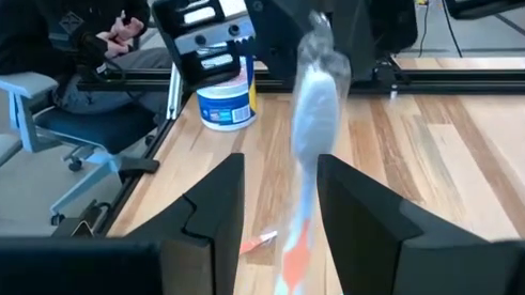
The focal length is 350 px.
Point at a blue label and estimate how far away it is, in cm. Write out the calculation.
Location: (222, 111)
Edges: (200, 110), (251, 108)
Size in pixels = √((251 - 200)² + (110 - 108)²) = 51 px
Actual size ≈ 8.9 cm
Distance = focal length × actual size / size in pixels = 350 × 8.9 / 51 = 61.1 cm
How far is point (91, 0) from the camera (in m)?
1.18
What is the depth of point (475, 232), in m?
0.41
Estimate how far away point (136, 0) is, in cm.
140.7
